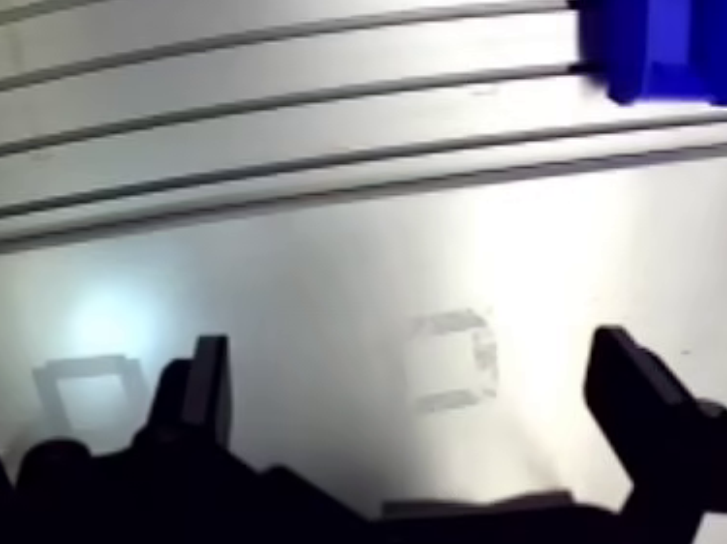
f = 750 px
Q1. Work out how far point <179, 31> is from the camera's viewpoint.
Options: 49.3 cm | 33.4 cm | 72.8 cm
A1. 49.3 cm

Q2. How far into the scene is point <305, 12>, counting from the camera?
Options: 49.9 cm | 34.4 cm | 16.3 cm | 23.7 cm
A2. 49.9 cm

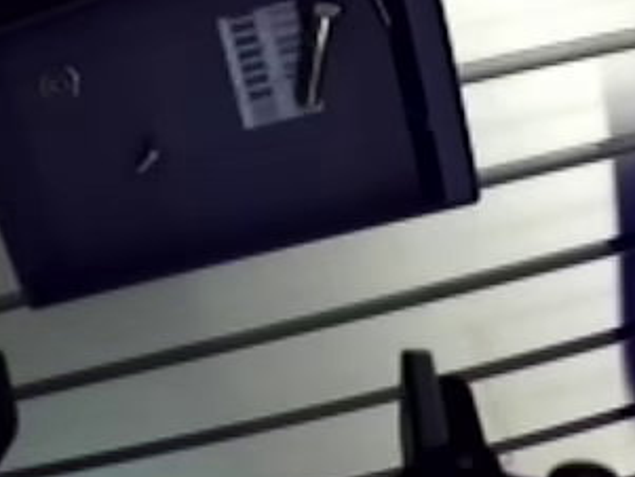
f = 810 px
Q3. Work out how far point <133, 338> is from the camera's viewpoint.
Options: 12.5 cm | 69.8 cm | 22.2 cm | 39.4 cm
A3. 39.4 cm

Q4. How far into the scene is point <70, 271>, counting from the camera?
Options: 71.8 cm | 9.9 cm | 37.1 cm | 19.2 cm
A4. 37.1 cm

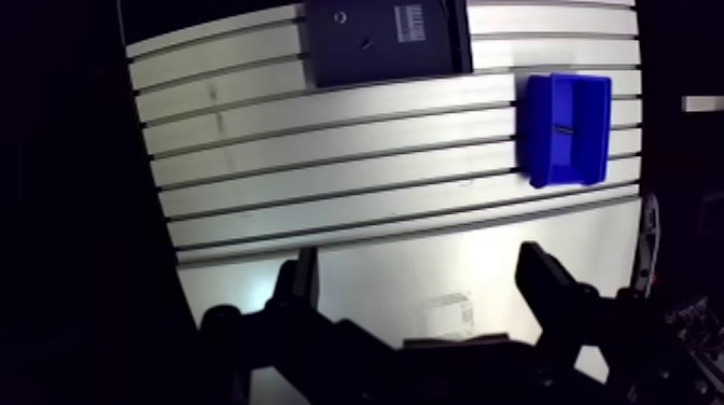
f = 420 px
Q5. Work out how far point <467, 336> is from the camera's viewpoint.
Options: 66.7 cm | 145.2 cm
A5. 66.7 cm

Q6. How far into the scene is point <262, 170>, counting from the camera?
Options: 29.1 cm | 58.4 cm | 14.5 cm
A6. 58.4 cm

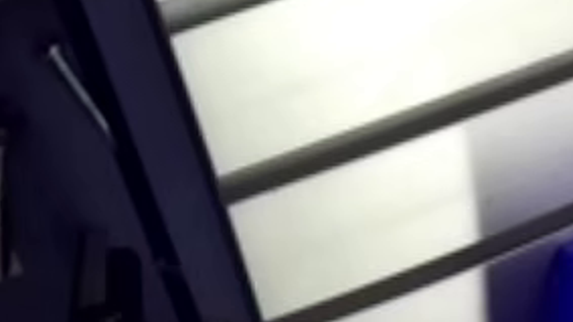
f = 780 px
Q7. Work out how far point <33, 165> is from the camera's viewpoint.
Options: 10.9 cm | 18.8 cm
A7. 18.8 cm

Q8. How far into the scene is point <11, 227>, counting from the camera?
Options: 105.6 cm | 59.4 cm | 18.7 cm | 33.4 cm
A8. 18.7 cm

